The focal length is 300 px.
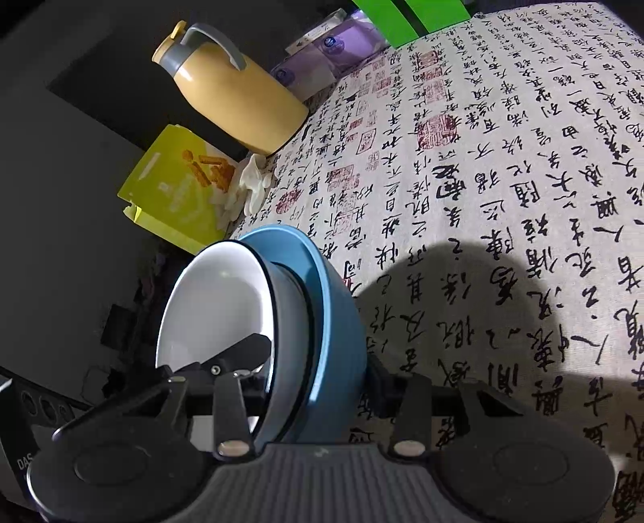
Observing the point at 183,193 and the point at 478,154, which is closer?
the point at 478,154

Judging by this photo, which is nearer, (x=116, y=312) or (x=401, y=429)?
(x=401, y=429)

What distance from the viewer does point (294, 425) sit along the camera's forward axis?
97 mm

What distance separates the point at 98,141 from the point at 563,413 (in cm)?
304.0

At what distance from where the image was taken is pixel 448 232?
20.1 centimetres

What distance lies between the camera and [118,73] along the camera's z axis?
185.5 cm

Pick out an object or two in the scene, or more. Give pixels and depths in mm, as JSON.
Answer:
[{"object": "white bowl", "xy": [217, 314], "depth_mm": 171}, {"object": "blue bowl", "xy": [338, 322], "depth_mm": 107}, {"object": "mustard thermos jug", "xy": [238, 97], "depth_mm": 418}]

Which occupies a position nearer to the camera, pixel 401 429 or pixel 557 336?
pixel 401 429

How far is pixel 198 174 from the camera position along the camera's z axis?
474 mm

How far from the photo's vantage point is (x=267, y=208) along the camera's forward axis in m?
0.42

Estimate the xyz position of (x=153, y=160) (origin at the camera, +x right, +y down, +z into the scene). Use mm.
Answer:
(-287, -220, 413)

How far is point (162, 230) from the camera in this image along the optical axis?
42.7cm

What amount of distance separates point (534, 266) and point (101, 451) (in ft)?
0.69

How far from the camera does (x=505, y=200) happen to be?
17.7 cm

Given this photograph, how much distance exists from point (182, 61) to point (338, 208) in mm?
404

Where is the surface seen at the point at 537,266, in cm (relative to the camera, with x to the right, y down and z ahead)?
(12.9, -1.5, 14.7)

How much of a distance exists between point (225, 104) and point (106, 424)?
526mm

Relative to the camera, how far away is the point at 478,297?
0.17m
